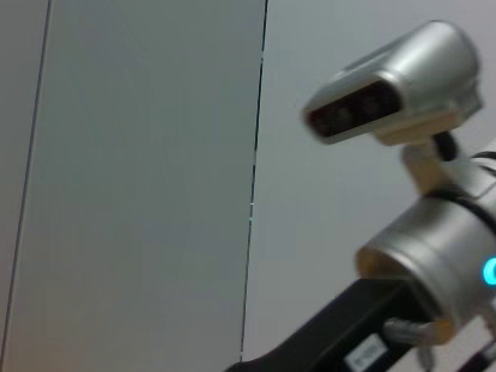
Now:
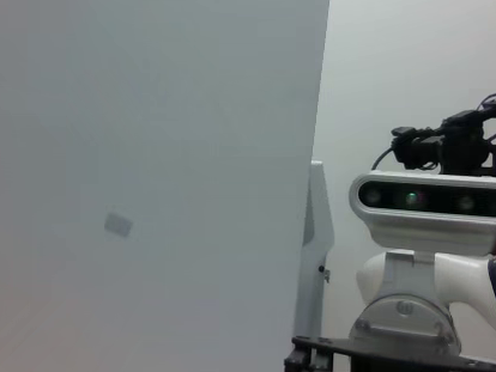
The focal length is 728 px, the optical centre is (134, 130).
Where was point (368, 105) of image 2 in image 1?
out of view
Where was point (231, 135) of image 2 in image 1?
out of view
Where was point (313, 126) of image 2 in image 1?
out of view
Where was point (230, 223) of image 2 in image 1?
out of view
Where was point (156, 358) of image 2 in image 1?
out of view
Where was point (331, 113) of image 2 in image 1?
out of view
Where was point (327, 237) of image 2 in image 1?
out of view
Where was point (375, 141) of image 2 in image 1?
out of view
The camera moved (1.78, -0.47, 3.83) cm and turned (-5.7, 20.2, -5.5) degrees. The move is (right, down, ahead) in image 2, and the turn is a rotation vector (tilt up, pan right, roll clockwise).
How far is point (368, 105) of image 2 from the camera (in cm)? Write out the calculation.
Same point in image 1: out of view, so can't triangulate
Estimated depth ≈ 148.3 cm
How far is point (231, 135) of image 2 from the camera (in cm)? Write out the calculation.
Same point in image 1: out of view, so can't triangulate
Estimated depth ≈ 81.0 cm
